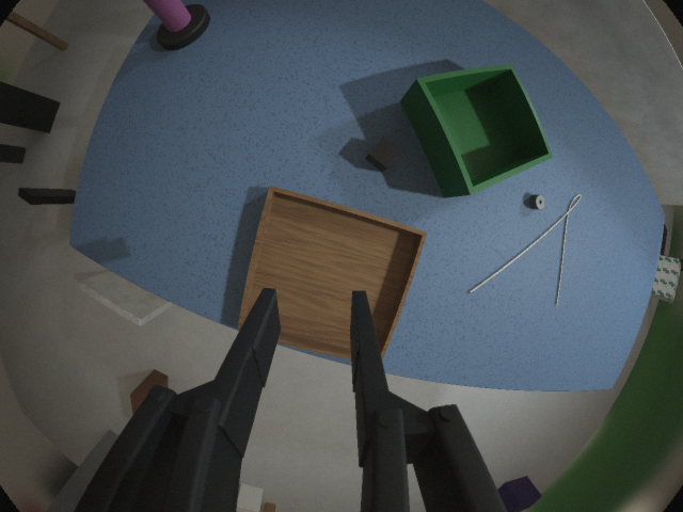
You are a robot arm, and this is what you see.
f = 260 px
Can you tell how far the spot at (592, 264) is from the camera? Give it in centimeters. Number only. 35.1
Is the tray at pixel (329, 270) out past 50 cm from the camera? nope
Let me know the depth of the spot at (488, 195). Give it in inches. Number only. 12.2
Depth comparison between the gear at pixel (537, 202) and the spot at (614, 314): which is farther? spot at (614, 314)
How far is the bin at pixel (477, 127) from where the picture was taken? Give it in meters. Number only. 0.292
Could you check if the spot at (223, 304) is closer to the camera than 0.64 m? yep
